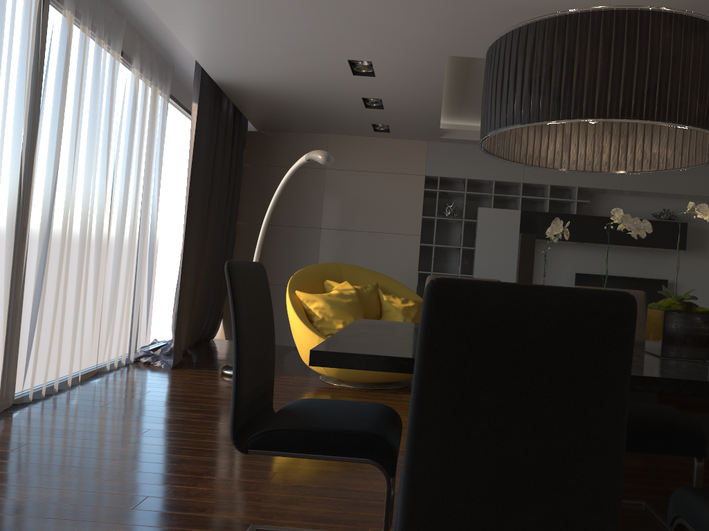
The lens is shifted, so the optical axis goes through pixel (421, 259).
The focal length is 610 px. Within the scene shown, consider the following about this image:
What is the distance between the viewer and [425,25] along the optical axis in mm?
3765

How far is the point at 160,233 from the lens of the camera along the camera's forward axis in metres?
5.92

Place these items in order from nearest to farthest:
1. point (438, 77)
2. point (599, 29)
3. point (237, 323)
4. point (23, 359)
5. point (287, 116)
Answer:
point (599, 29) → point (237, 323) → point (23, 359) → point (438, 77) → point (287, 116)

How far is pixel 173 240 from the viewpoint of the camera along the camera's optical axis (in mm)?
6332

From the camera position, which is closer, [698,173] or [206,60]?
[206,60]

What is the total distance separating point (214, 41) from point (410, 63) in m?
1.41

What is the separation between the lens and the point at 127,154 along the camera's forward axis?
4753 millimetres

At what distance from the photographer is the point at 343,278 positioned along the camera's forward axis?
569 cm

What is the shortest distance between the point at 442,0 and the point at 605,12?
1.98 metres

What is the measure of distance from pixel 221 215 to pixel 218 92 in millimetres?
1263

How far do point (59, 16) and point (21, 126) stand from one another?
33.7 inches

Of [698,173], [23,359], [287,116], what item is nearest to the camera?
[23,359]

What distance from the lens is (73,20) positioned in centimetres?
381

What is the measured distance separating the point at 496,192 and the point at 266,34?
12.7ft

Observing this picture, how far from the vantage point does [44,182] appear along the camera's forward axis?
3630 mm

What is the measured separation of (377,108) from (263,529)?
14.4ft

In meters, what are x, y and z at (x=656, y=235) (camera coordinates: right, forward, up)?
(2.71, 7.01, 0.28)

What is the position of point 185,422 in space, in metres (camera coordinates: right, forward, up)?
(-1.37, 3.54, -0.95)

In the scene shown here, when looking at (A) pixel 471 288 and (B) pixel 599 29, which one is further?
(B) pixel 599 29

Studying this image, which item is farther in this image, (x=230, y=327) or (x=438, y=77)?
(x=230, y=327)

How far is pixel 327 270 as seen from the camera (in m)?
5.60

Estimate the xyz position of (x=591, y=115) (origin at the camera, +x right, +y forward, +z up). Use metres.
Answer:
(0.46, 1.63, 0.39)

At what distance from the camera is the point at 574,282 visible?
738 centimetres
